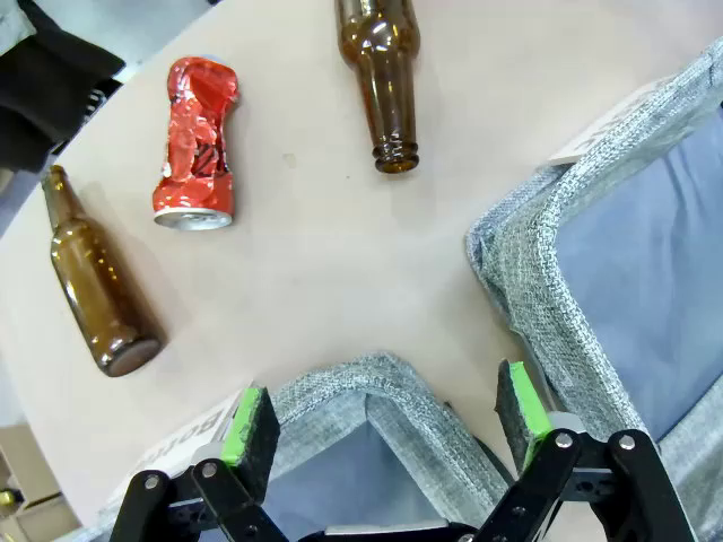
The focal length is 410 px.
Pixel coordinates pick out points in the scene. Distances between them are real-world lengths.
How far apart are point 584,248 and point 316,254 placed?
17.0 cm

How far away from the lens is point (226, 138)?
282mm

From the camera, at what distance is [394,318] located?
25.1 centimetres

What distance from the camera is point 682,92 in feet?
0.412

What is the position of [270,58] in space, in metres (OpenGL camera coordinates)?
(-0.071, 0.171, -0.283)

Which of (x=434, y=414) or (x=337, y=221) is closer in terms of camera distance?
(x=434, y=414)

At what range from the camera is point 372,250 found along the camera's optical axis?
0.257m

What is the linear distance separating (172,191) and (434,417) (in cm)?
19.7

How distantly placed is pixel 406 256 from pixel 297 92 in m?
0.145

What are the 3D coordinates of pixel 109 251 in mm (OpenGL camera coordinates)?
(-191, 20, -270)

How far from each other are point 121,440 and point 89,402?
0.046 metres

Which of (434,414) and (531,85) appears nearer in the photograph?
(434,414)

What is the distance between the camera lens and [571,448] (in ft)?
0.277

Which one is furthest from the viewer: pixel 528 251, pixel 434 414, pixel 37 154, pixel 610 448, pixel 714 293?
pixel 37 154

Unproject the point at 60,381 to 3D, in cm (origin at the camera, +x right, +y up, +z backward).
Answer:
(-27.7, -9.6, -29.6)

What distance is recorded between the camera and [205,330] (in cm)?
27.2

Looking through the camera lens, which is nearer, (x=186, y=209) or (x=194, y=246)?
(x=186, y=209)

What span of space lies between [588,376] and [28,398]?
1.524 feet

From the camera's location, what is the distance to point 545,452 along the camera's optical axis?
0.085 meters

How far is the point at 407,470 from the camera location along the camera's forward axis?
0.782 ft

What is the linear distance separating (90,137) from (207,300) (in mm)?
213

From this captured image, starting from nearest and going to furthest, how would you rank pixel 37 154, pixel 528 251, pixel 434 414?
pixel 528 251 < pixel 434 414 < pixel 37 154

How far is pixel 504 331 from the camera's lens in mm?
239
